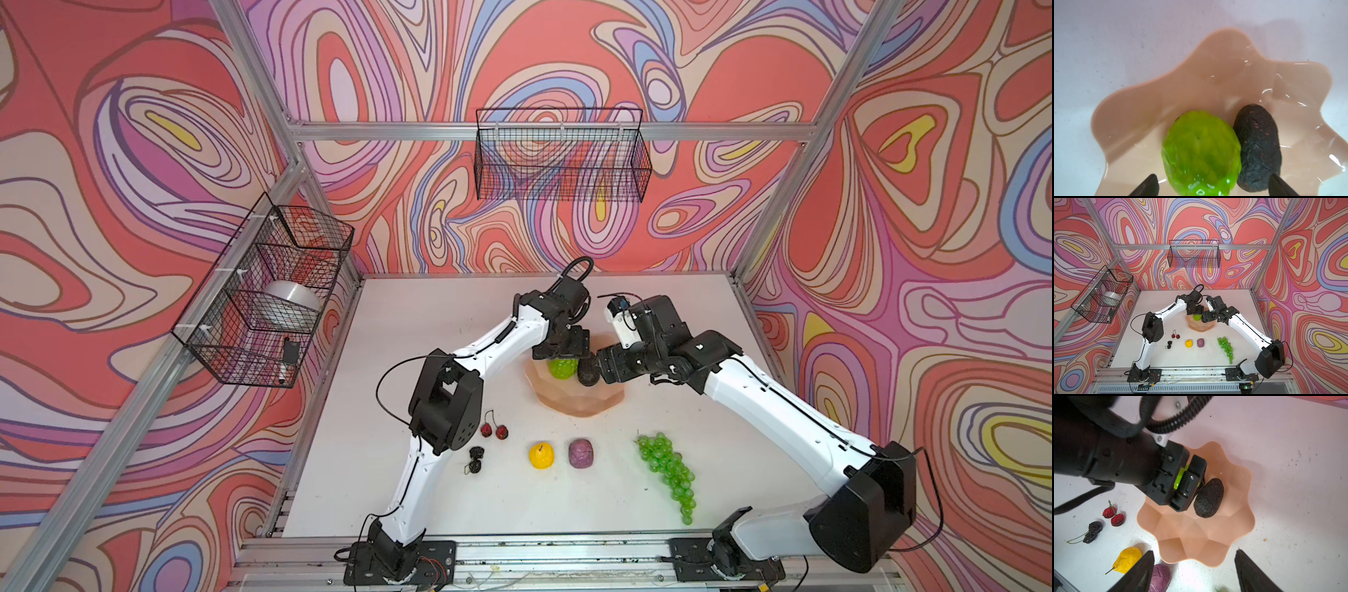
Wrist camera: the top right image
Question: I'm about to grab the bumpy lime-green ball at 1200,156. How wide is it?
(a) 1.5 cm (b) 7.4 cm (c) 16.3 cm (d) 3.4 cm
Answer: b

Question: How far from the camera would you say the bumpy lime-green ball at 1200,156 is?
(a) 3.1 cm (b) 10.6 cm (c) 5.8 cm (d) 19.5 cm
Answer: b

